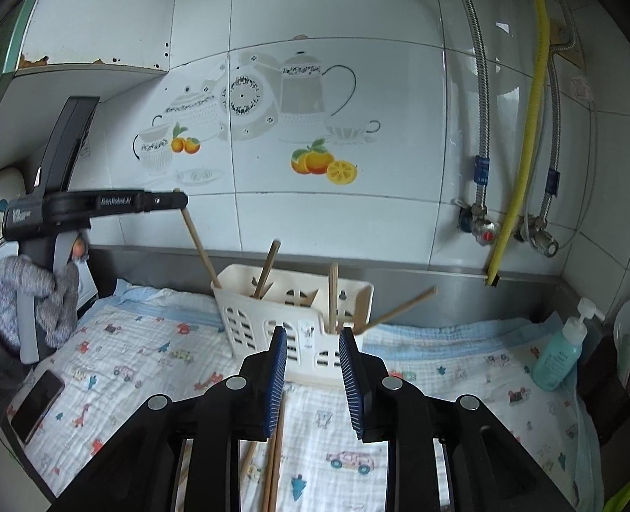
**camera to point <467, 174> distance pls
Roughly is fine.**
Looks like 0.34 m.

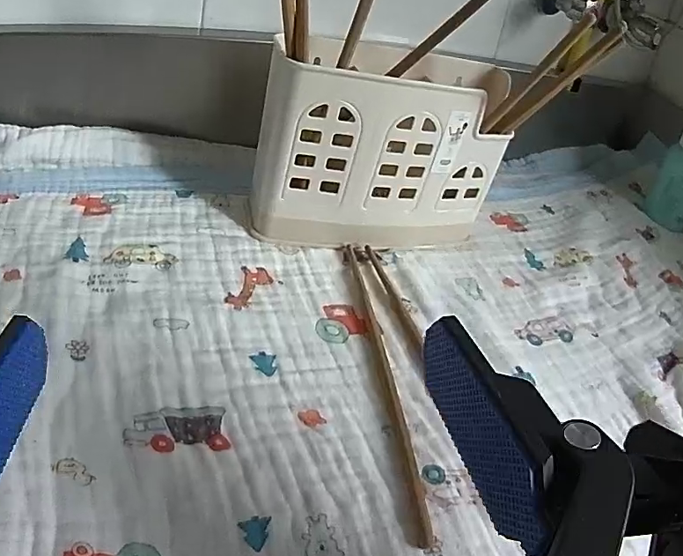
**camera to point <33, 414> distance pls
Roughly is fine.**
Looks like 0.24 m.

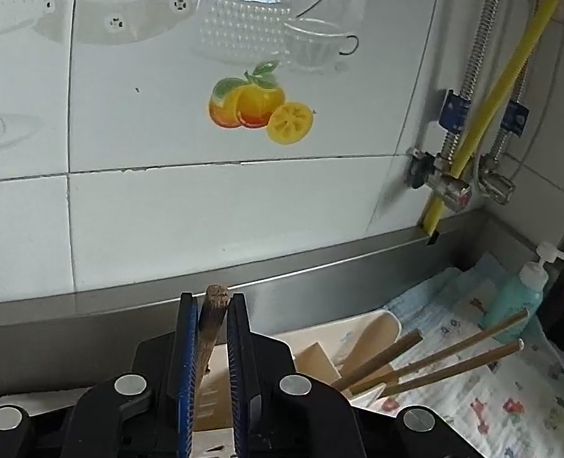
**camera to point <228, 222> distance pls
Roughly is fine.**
Looks like 0.35 m.

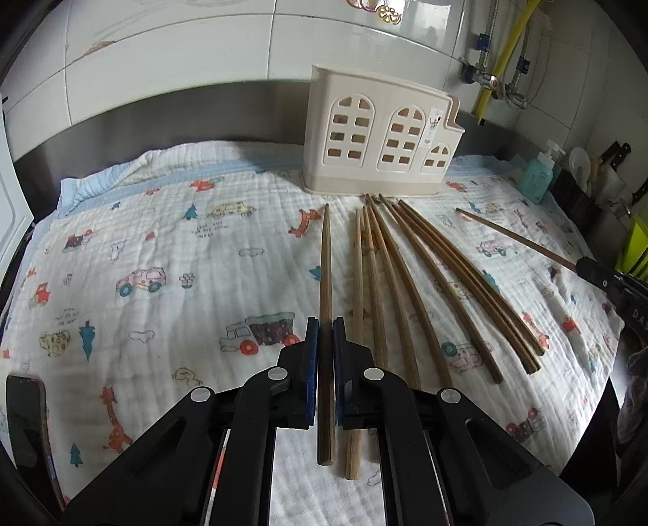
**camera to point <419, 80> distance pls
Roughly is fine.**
Looks like 0.34 m.

